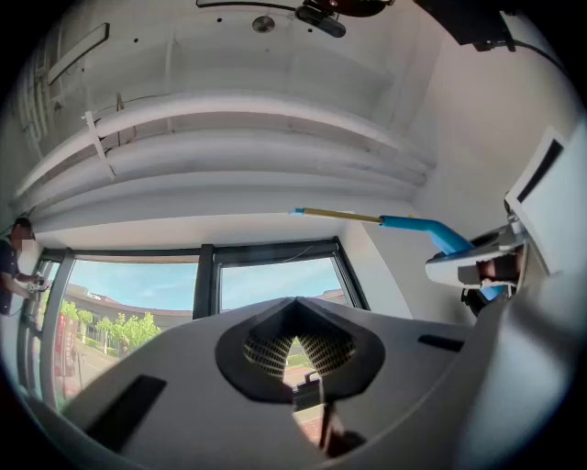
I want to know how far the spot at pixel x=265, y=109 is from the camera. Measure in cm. Approximately 48.9 cm.
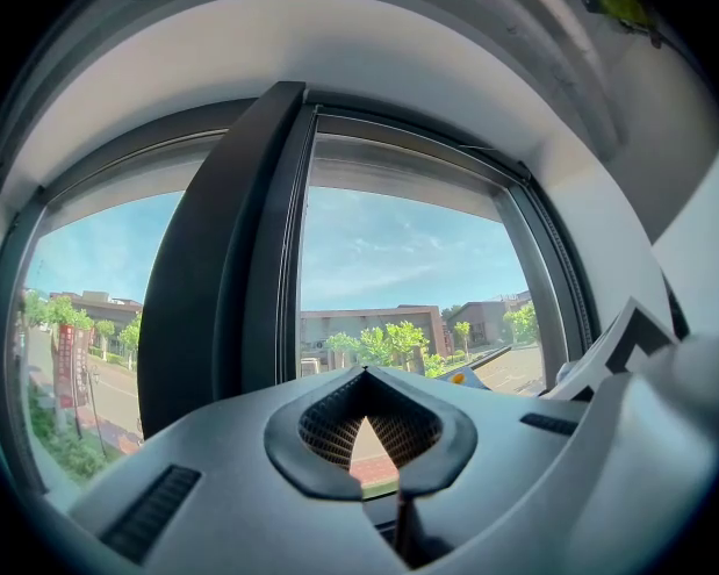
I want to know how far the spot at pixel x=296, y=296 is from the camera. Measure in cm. Approximately 17.6 cm.
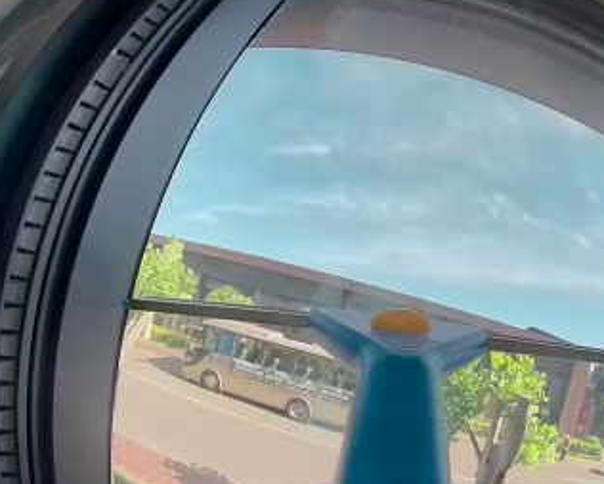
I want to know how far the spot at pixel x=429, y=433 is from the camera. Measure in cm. Approximately 6.4 cm.
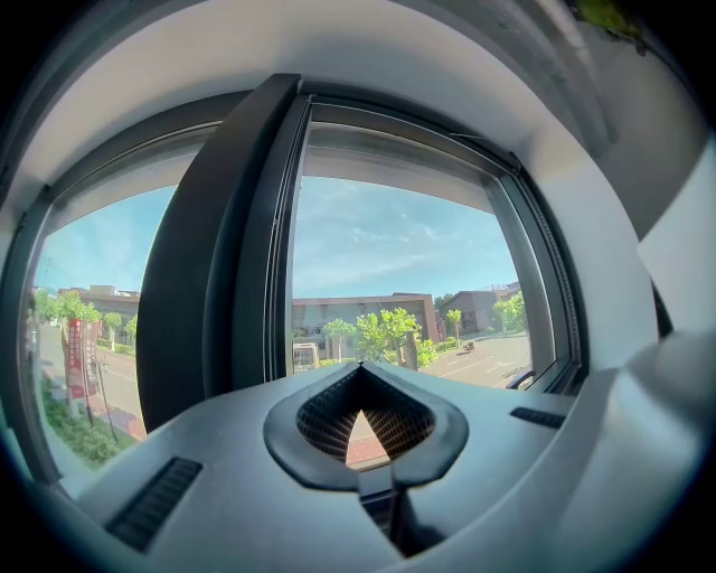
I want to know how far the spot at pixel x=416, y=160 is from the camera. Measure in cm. Approximately 49.9 cm.
